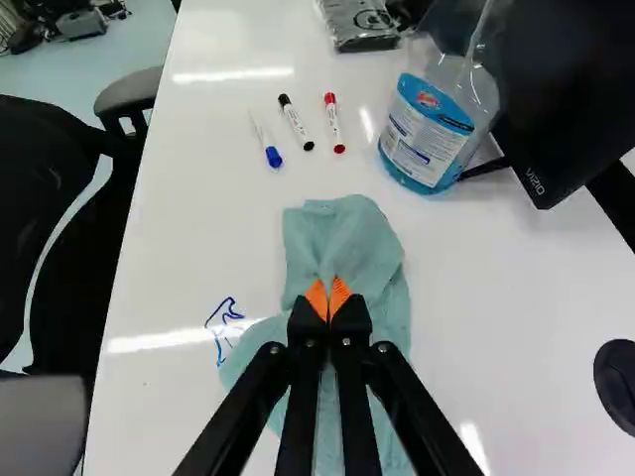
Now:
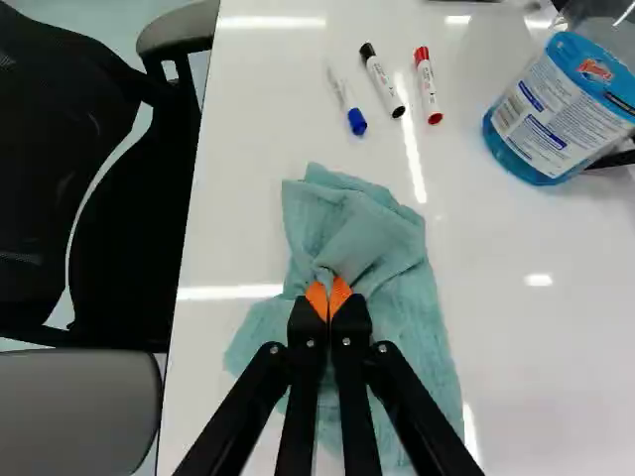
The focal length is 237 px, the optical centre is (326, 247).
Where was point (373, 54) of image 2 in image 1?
[288, 102]
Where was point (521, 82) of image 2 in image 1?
[390, 115]
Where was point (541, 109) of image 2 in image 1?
[405, 134]
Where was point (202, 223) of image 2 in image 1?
[135, 255]
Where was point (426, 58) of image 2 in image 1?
[332, 101]
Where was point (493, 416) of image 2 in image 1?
hidden
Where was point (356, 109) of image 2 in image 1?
[272, 147]
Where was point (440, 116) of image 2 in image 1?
[342, 146]
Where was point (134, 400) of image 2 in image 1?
[66, 419]
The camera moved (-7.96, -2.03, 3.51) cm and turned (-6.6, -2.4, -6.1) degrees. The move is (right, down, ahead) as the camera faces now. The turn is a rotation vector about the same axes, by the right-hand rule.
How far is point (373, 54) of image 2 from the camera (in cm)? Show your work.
In image 1: (288, 102)
Lens distortion: small
Corrected for the turn = (288, 102) rotated by (6.6, 2.4, 6.1) degrees = (314, 59)
Shift in x = 314 - 373 = -59 px
Pixels from centre = 314 - 326 = -12 px
Depth = (focal length * move right - pixels from centre * move ahead) / shift = (237 * (-7.96) - (-12) * 3.51) / (-59) = (-1886.52 - (-42.12)) / (-59) = -1844.4 / (-59) = 31.3 cm
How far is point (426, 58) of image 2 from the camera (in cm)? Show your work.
In image 1: (332, 101)
Lens distortion: small
Corrected for the turn = (332, 101) rotated by (6.6, 2.4, 6.1) degrees = (361, 62)
Shift in x = 361 - 426 = -65 px
Pixels from centre = 361 - 326 = 35 px
Depth = (focal length * move right - pixels from centre * move ahead) / shift = (237 * (-7.96) - 35 * 3.51) / (-65) = (-1886.52 - 122.85) / (-65) = -2009.37 / (-65) = 30.9 cm
